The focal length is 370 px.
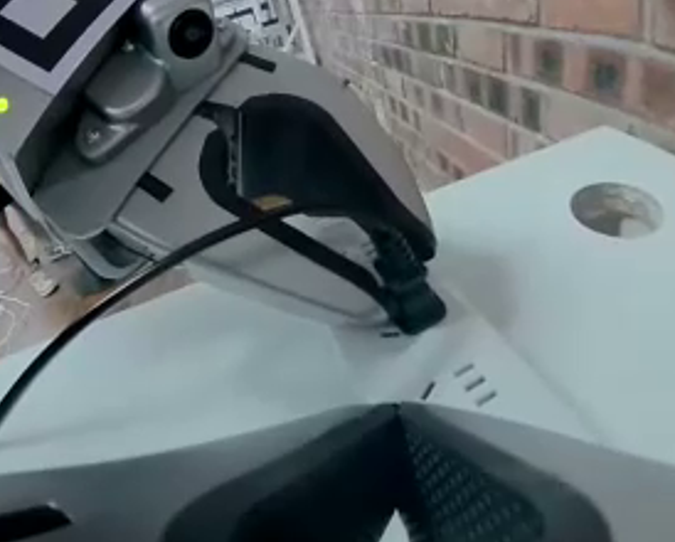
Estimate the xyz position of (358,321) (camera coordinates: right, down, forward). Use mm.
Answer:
(7, 18, 131)

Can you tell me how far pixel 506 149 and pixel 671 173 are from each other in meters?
0.27

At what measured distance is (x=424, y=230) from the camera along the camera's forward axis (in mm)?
139

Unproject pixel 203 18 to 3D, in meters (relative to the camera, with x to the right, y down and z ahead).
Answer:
(-0.048, -0.082, 0.106)

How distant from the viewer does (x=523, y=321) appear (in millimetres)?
161

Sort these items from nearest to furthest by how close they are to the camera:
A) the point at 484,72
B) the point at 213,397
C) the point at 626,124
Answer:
1. the point at 213,397
2. the point at 626,124
3. the point at 484,72

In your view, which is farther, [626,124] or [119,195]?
[626,124]

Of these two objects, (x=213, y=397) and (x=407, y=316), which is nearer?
(x=407, y=316)

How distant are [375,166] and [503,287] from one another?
9.5 centimetres

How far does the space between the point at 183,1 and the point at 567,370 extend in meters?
0.20

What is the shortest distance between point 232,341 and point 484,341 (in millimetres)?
139

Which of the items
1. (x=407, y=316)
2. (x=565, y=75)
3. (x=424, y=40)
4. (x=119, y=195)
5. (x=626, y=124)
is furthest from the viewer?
(x=424, y=40)

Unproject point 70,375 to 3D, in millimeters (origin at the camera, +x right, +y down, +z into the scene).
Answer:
(-179, 74, 230)

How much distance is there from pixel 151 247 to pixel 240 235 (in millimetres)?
28

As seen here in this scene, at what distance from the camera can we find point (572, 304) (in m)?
0.16

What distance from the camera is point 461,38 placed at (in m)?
0.42

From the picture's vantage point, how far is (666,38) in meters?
0.16

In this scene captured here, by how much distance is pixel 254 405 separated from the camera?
0.18 metres

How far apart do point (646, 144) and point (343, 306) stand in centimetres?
28.2

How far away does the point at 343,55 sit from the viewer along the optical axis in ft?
3.60

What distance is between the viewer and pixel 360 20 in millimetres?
792

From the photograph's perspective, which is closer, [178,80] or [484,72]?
[178,80]

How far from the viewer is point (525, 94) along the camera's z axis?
1.142 ft
